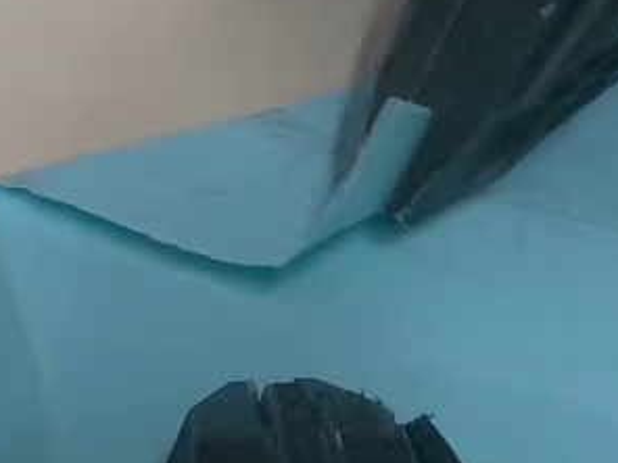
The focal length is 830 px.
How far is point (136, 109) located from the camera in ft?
0.450

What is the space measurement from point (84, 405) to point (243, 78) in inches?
2.76

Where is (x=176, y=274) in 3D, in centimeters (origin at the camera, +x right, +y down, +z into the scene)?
(-1.7, 0.6, 10.7)

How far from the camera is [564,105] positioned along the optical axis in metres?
0.120

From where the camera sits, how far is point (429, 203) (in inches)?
4.44

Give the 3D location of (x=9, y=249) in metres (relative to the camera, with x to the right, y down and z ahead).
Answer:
(-0.039, 0.002, 0.105)

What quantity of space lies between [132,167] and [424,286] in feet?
0.146

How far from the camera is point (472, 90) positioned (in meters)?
0.113

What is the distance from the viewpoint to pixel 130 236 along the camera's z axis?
10.9cm

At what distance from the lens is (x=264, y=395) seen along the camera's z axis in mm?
80

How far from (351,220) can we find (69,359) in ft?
0.136

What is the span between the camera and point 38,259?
0.104m

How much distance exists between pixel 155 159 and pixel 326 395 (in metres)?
0.054

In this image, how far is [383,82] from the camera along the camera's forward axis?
0.120 m

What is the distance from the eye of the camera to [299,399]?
80 mm

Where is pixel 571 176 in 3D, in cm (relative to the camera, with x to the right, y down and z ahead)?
(3.8, -0.8, 12.8)

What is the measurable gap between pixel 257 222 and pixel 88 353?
0.030m

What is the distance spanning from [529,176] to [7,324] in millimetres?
78
